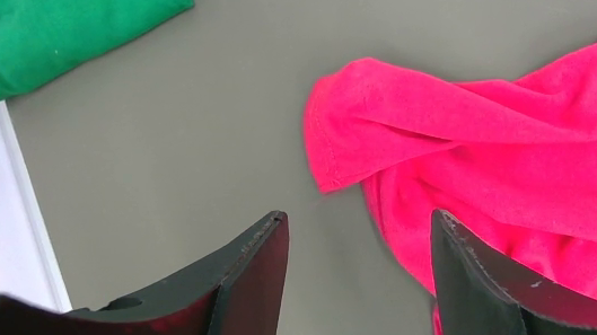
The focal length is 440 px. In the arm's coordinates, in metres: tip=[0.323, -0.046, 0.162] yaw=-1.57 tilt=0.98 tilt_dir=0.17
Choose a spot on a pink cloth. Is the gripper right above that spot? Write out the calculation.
Pink cloth: at (572, 165)
Spot straight below the gripper: (412, 214)
Offset right in the image: about 0.095 m
Offset up in the image: about 0.028 m
Image right, in the arm's axes = (cos(yaw), sin(yaw)) = (cos(-1.57), sin(-1.57)) = (0.001, -1.000)
Image up, in the arm's axes = (-sin(yaw), cos(yaw)) = (1.000, 0.001)
Move = offset right * image right + offset up * image up = 0.095 * (0.001, -1.000) + 0.028 * (1.000, 0.001) = (0.028, -0.095) m
Goal = tip + move = (0.323, -0.046) + (0.028, -0.095) = (0.351, -0.141) m
Distance to move = sqrt(0.028^2 + (-0.095)^2) = 0.099 m
Lined up (within 0.02 m)? 0.099 >= 0.02, so no
